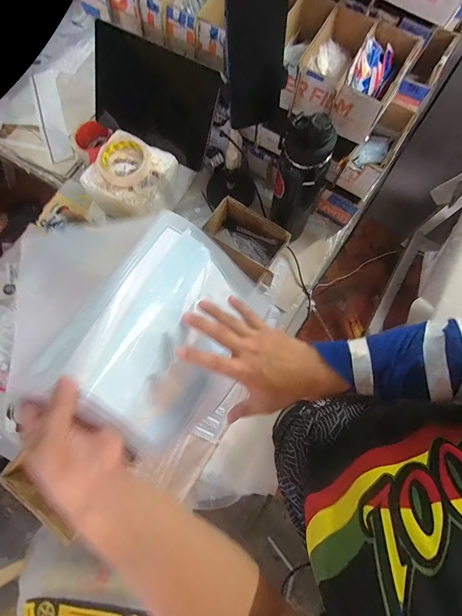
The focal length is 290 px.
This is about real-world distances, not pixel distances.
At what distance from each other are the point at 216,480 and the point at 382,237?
4.517 feet

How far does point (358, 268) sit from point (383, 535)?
1375mm

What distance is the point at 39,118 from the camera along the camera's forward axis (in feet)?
2.482

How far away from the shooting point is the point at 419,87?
1.847 ft

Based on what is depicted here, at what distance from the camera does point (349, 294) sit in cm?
140.7

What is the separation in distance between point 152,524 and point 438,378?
0.984 feet

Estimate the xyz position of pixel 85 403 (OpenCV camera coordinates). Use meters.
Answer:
(-0.139, 0.091, 0.283)

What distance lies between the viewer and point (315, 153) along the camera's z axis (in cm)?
40.6

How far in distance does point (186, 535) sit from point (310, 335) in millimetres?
1128

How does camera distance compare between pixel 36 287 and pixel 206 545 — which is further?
pixel 36 287

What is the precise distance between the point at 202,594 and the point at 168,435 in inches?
7.05

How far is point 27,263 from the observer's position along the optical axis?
0.537m

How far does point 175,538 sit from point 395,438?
0.361 metres

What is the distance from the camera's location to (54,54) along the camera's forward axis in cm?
80.9

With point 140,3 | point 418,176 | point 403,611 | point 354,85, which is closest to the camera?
point 403,611

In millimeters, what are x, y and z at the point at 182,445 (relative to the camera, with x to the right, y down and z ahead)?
(-90, 259, 557)

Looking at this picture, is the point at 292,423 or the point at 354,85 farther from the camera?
the point at 292,423

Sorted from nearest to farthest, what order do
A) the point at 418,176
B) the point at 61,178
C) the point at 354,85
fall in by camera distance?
the point at 354,85 < the point at 61,178 < the point at 418,176

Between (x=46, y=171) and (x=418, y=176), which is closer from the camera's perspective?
(x=46, y=171)

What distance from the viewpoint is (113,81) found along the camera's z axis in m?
0.560

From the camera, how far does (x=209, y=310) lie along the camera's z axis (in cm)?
38.0

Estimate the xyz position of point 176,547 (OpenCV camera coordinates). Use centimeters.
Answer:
(-5.0, 22.0, 27.2)

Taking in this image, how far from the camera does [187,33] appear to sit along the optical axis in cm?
51.0
